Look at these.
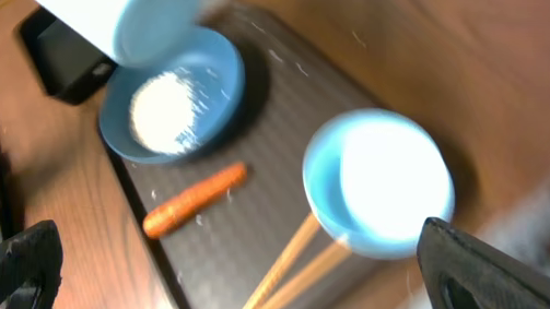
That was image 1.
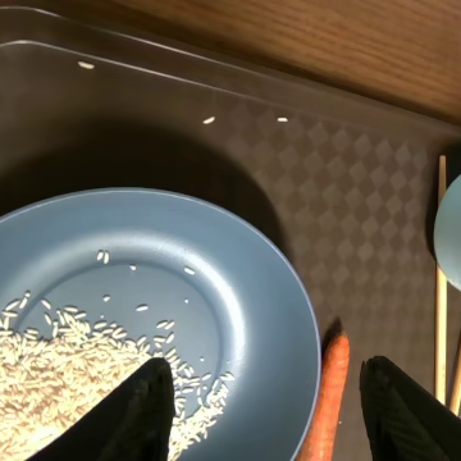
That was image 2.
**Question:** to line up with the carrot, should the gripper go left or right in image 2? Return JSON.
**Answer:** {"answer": "right"}

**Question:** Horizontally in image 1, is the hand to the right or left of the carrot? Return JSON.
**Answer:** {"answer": "right"}

